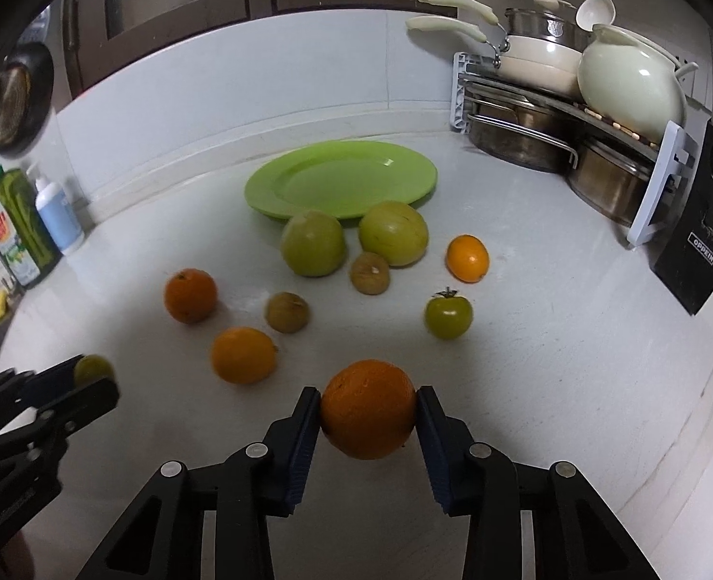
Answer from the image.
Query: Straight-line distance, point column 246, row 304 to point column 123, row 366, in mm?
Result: 119mm.
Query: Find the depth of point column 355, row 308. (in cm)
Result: 20.1cm.
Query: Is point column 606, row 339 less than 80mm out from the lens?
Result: No.
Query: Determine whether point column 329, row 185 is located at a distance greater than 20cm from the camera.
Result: Yes.
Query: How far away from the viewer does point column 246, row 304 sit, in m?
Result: 0.212m.
